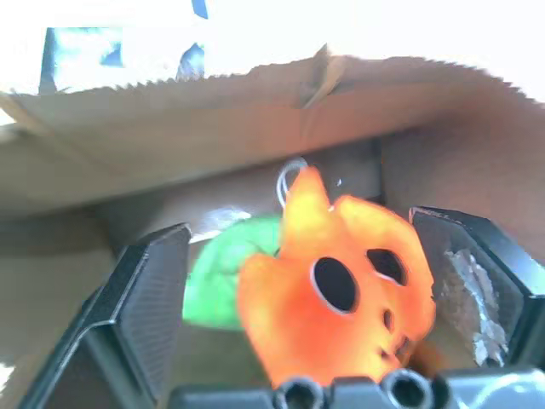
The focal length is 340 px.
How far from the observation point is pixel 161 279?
0.081 metres

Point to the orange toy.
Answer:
(341, 289)

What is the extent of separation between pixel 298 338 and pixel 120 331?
8.3 cm

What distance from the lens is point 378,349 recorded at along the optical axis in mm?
132

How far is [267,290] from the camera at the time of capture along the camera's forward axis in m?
0.135

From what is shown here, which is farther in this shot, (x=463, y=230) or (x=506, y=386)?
(x=463, y=230)

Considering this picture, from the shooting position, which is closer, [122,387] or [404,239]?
[122,387]

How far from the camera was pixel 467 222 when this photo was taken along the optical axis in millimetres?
79

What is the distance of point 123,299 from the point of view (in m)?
0.065

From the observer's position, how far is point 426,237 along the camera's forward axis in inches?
3.85

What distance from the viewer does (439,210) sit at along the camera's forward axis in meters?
0.093

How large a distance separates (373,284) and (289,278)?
0.129 feet

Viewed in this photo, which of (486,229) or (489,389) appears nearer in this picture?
(489,389)

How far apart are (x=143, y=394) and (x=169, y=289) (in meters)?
0.024

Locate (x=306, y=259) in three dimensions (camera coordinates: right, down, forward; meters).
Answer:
(0.016, 0.023, 0.143)

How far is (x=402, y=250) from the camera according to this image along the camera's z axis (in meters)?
0.155

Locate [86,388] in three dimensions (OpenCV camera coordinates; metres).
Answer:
(-0.031, 0.032, 0.058)
